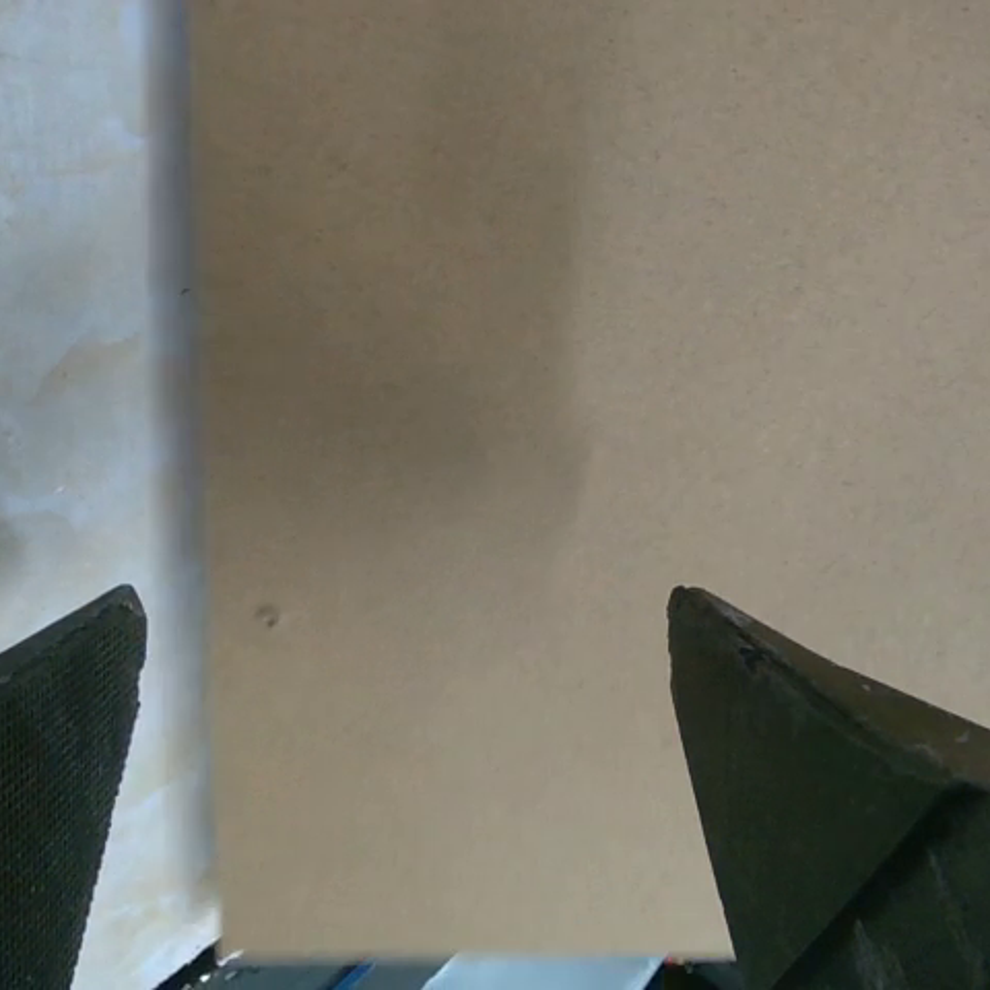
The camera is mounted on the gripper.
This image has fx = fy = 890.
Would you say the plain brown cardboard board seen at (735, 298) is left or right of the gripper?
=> right
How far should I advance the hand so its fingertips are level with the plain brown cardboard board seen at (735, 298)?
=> 4.2 cm
